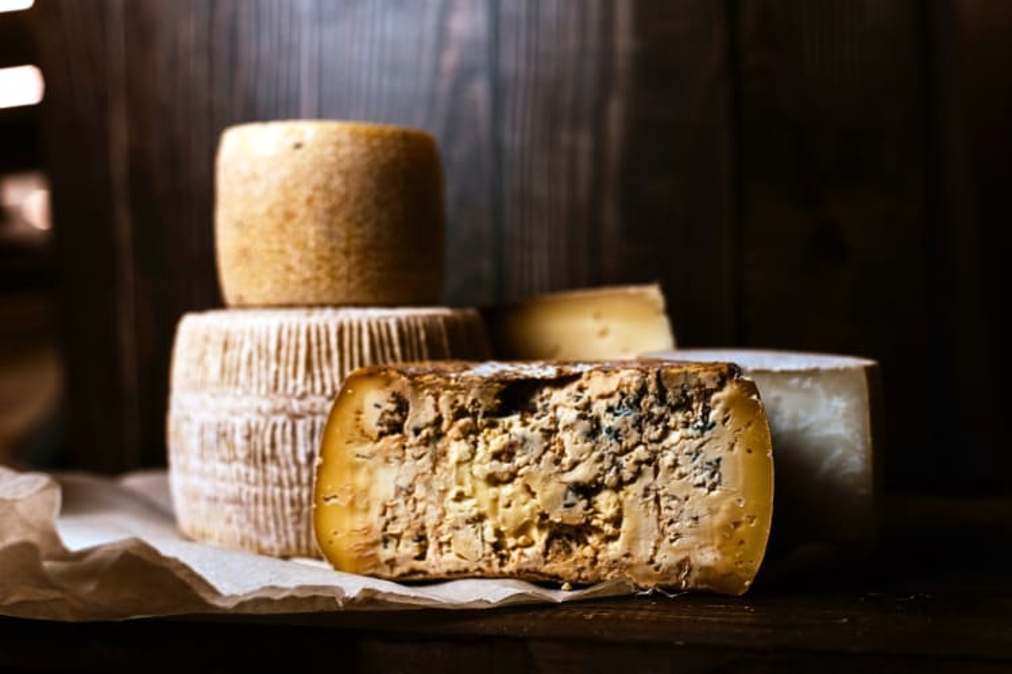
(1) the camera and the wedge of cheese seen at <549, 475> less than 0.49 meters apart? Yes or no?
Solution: no
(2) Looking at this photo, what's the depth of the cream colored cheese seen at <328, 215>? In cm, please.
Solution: 86.0 centimeters
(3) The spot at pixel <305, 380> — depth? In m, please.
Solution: 0.839 meters
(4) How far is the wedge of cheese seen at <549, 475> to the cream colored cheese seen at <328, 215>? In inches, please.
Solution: 7.4 inches
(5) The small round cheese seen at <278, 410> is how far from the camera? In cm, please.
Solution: 84.0 centimeters
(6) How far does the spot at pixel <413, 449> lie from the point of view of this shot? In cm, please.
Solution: 77.0 centimeters
